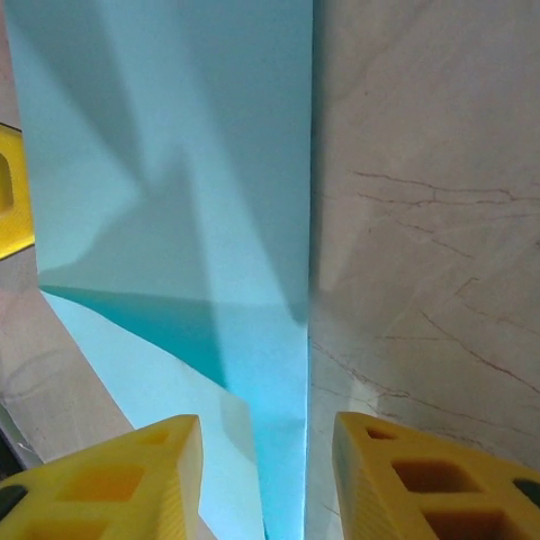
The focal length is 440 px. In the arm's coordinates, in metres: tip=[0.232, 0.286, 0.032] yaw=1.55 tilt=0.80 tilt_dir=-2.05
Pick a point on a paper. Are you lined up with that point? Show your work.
Paper: pixel (165, 107)
Where the gripper would land if lowered vertically: (326, 404)
Gap right in the picture: about -0.041 m
Gap up in the picture: about 0.074 m
Picture right, in the arm's axes = (cos(yaw), sin(yaw)) = (cos(1.55), sin(1.55)) = (0.021, 1.000)
Picture up, in the arm's axes = (-sin(yaw), cos(yaw)) = (-1.000, 0.021)
Move = gap right * picture right + gap up * picture up = -0.041 * (0.021, 1.000) + 0.074 * (-1.000, 0.021) = (-0.075, -0.039) m
Target = tip + move = (0.232, 0.286) + (-0.075, -0.039) = (0.157, 0.247) m
Distance to move = sqrt((-0.075)^2 + (-0.039)^2) = 0.085 m
Lined up (within 0.02 m)? 0.085 >= 0.02, so no
